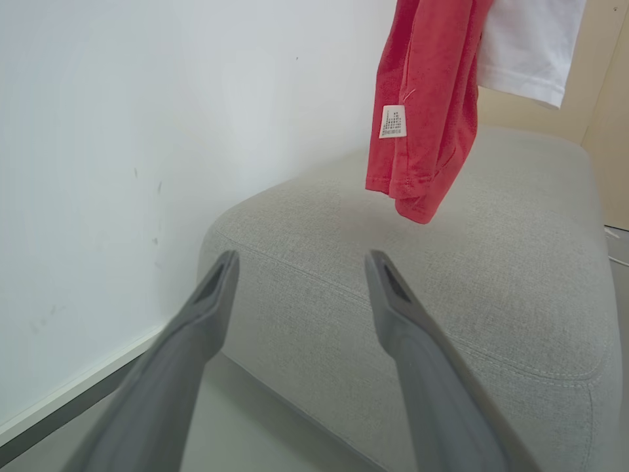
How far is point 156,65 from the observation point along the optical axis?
0.476 meters

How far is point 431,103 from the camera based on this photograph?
1.028 feet

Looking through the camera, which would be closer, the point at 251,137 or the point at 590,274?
the point at 590,274

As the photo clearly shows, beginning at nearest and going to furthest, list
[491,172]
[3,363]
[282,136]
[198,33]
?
[3,363] → [198,33] → [491,172] → [282,136]

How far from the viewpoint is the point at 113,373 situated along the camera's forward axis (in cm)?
54.4

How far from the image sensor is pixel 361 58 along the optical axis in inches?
36.00

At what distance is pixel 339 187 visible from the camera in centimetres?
53.7

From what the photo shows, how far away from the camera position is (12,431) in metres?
0.434

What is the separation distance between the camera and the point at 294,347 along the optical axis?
401 millimetres

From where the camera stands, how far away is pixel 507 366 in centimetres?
29.4

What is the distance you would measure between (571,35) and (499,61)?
0.055m

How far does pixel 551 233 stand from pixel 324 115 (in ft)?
1.976

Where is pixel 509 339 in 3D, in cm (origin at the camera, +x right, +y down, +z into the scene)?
(18.6, 9.9, 30.3)

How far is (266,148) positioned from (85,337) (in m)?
0.510

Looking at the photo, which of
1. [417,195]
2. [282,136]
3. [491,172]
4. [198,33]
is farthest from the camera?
[282,136]

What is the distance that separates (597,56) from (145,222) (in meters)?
1.396

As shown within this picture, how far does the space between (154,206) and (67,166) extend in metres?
0.146

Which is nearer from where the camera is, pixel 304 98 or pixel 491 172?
pixel 491 172

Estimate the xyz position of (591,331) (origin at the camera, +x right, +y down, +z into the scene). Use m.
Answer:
(0.273, 0.094, 0.311)

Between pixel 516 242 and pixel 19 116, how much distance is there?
63.4 cm

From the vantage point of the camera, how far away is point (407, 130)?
33.0 centimetres

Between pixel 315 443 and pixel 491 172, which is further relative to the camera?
pixel 491 172

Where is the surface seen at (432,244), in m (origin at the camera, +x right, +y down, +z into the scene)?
(0.147, 0.011, 0.405)
